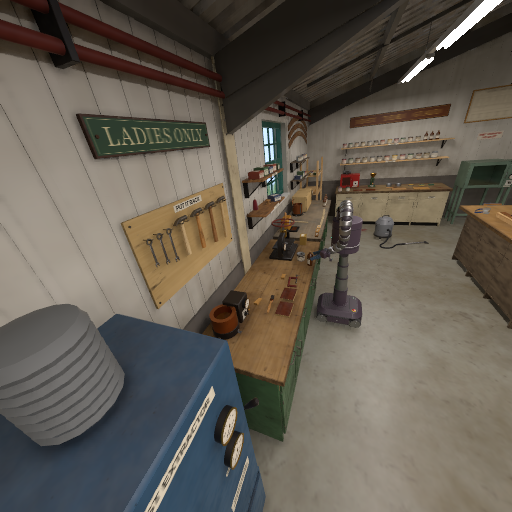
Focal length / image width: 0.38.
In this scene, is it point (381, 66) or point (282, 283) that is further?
point (381, 66)

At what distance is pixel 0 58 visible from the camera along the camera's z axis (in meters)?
0.642

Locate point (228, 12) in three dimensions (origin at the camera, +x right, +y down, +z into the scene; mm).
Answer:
(-185, -1638, 1437)

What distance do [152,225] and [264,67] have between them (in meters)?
1.315

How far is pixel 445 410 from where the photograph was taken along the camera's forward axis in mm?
1766

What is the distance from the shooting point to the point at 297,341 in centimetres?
184.8

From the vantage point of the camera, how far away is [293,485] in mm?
1476

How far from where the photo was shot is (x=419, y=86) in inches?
174.33

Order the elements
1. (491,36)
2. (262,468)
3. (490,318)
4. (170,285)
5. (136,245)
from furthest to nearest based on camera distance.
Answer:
(491,36) → (490,318) → (262,468) → (170,285) → (136,245)

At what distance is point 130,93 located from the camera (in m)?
1.023

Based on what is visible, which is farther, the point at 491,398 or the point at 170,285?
the point at 491,398

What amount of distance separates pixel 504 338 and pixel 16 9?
4.101 meters

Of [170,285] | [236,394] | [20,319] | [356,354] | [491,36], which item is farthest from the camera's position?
[491,36]

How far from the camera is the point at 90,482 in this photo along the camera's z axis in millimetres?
461

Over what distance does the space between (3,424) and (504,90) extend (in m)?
7.359

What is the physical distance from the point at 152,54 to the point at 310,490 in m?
2.740

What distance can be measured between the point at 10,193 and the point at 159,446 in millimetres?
874

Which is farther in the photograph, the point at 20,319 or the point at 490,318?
the point at 490,318

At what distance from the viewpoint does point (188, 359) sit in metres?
0.709

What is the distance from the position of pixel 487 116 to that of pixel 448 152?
2.526ft

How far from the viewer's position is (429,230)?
4.751 metres

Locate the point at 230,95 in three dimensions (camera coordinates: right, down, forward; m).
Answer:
(-0.195, -1.226, 1.631)

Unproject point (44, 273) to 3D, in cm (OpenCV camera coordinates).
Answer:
(-76.7, 6.3, 77.5)
